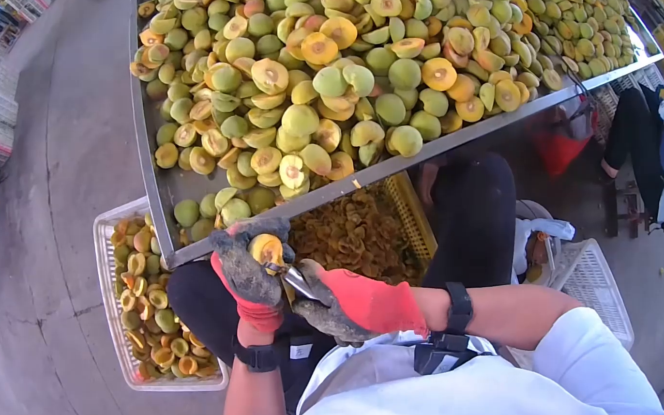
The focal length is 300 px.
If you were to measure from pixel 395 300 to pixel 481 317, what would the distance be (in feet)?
0.323

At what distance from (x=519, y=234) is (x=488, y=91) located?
1.064ft

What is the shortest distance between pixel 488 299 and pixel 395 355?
0.137 m

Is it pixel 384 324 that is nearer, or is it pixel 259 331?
pixel 384 324

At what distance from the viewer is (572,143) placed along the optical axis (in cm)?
79.3

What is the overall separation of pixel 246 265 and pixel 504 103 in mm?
539

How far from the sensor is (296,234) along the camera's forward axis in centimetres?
83.3

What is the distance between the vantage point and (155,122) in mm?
583

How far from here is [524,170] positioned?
1061 mm

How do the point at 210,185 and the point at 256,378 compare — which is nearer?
the point at 256,378

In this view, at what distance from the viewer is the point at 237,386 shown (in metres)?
0.301

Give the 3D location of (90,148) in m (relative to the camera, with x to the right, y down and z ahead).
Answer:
(-1.067, -0.273, 0.986)

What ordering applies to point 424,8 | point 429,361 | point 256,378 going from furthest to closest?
point 424,8
point 256,378
point 429,361

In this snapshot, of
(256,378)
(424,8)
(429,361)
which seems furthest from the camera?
(424,8)

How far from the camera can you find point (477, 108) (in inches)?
19.58

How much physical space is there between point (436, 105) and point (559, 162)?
0.816 meters

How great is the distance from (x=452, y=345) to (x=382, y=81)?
44.4 centimetres

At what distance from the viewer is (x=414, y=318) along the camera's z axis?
0.268 metres

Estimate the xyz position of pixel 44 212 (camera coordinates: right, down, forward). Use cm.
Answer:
(-141.5, 1.7, 95.2)

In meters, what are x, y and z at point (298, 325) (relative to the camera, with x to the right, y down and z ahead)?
(-0.044, 0.160, 0.379)

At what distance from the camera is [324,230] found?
81.3 cm

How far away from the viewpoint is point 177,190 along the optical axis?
560mm
